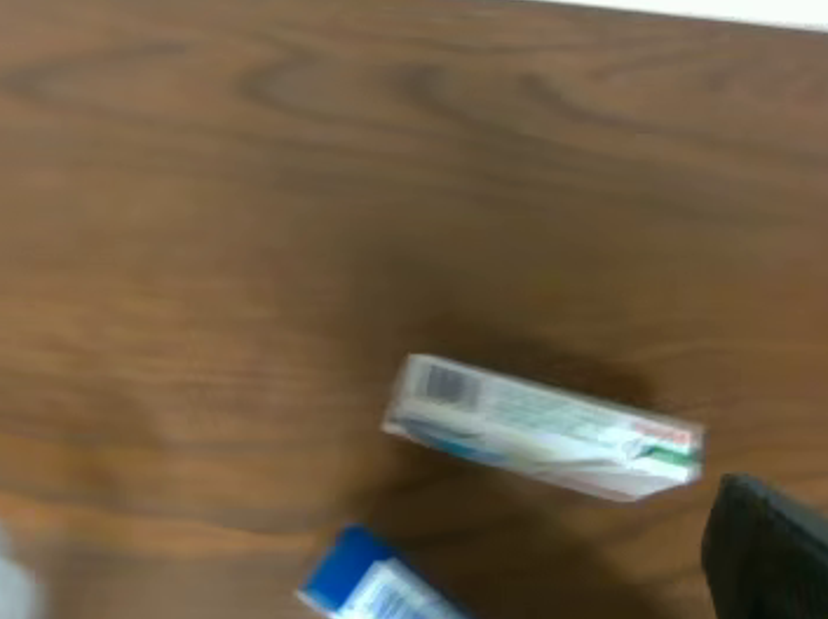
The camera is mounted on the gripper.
The blue patch packet sideways from the fingers: how far?
Answer:
0.5 inches right
What's the image-vertical offset of the blue patch packet from the gripper's line in the wrist camera?
Answer:
4.5 inches down
Tell me the along-axis distance from the gripper's tips to the blue patch packet.
Answer:
3.5 inches
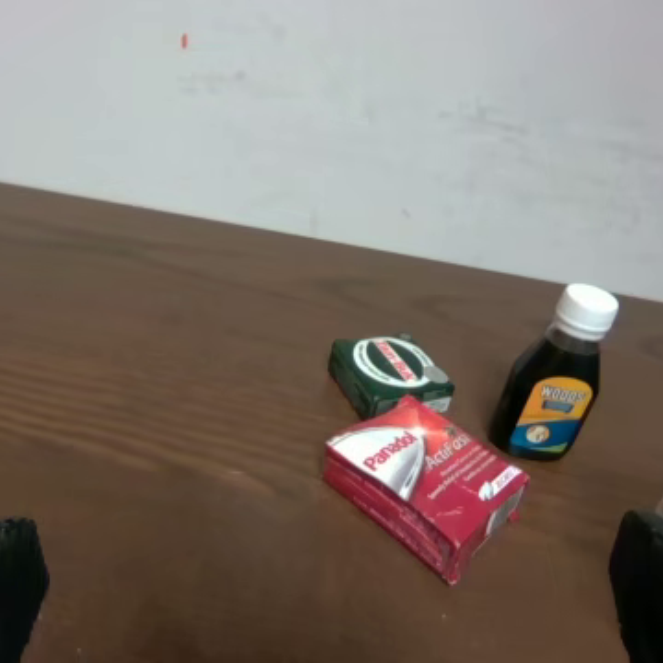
The dark green Zam-Buk ointment box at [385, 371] sideways from the fingers: how far?
Answer:
1.8 inches right
Tell me the along-axis distance from the gripper's tips to the dark green Zam-Buk ointment box.
Answer:
10.5 inches
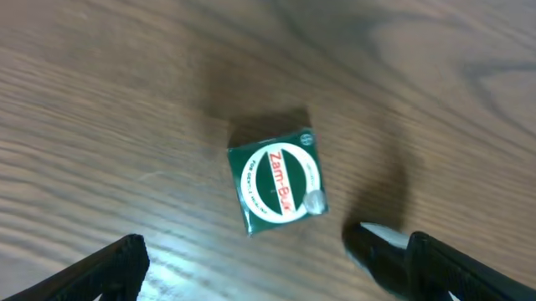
Tell me the along-axis distance from the gripper's tips to the dark green Zam-Buk ointment box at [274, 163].
Answer:
3.8 inches
